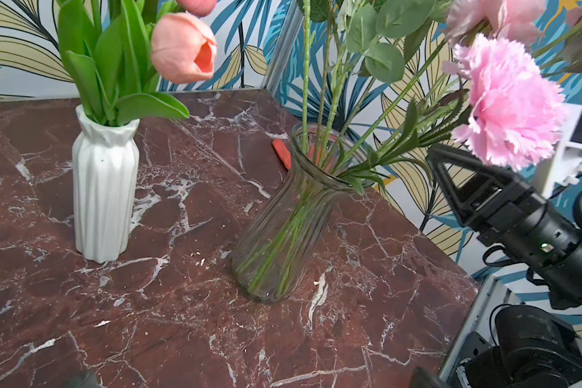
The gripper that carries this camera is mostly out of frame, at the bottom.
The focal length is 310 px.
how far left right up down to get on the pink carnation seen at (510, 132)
0.129 m to the right; 0.047 m up
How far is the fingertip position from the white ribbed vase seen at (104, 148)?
roughly 0.257 m
